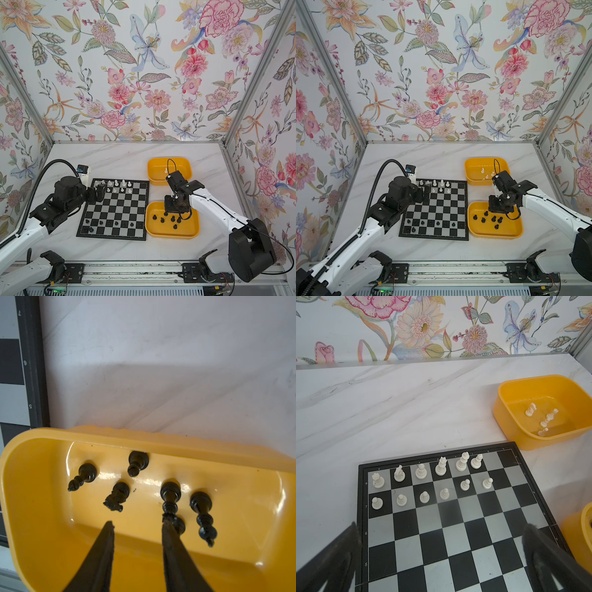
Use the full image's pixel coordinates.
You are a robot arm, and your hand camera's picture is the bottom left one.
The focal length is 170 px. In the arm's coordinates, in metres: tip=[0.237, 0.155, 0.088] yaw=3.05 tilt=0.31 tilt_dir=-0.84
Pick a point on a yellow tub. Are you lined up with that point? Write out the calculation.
Yellow tub: at (34, 501)
Going straight down, the gripper lands at: (151, 470)
Gap right in the picture ≈ -0.105 m
Gap up in the picture ≈ -0.024 m
Picture right, in the arm's axes = (cos(yaw), sin(yaw)) = (cos(3.05), sin(3.05)) = (-0.996, 0.091)
Picture up, in the arm's axes = (-sin(yaw), cos(yaw)) = (-0.091, -0.996)
Move = gap right × picture right + gap up × picture up = -0.105 × (-0.996, 0.091) + (-0.024) × (-0.091, -0.996) = (0.107, 0.014) m
New position = tip + move = (0.237, 0.155) + (0.107, 0.014) = (0.344, 0.169) m
Length of the move = √(0.107² + 0.014²) = 0.108 m
Lined up (within 0.02 m)? 0.108 ≥ 0.02, so no
